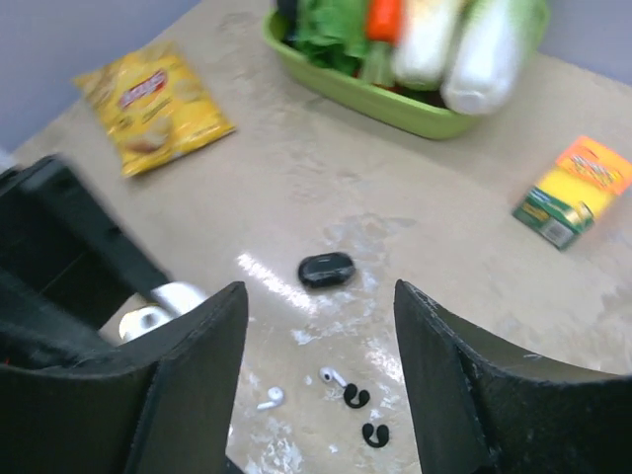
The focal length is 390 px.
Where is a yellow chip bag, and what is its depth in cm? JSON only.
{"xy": [156, 111], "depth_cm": 57.4}
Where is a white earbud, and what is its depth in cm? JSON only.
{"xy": [275, 394], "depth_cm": 41.1}
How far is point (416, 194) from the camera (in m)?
0.503
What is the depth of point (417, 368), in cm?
10.8
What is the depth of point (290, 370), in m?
0.423
